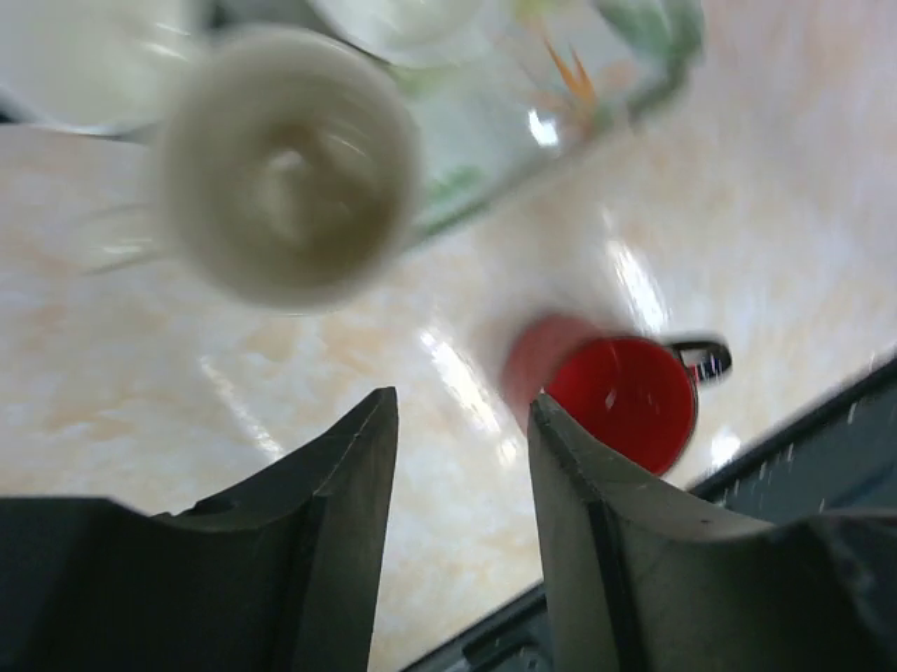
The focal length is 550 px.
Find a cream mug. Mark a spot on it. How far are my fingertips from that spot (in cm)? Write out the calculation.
Where the fingertips would meet: at (459, 407), depth ≈ 14.9 cm
Cream mug: at (285, 153), depth ≈ 25.2 cm
Ahead = object depth - fingertip depth = 25.2 - 14.9 = 10.3 cm
Right of the fingertips ≈ -8.0 cm
Down from the fingertips ≈ -10.4 cm
Total distance = sqrt(ahead^2 + right^2 + down^2) = sqrt(10.3^2 + (-8.0)^2 + (-10.4)^2) = 16.7 cm
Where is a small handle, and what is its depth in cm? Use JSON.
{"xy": [715, 357], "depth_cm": 29.1}
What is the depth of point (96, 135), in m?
0.19
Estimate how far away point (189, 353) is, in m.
0.32
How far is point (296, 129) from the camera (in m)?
0.24
